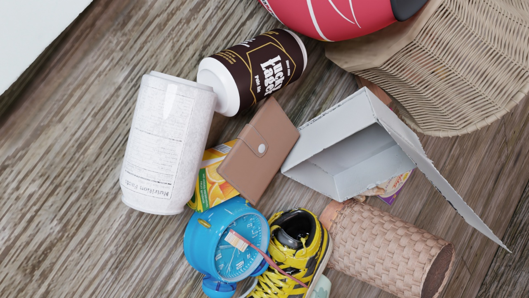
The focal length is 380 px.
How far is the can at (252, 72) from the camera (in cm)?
45.8
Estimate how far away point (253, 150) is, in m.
0.48
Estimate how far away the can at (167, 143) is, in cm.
39.9
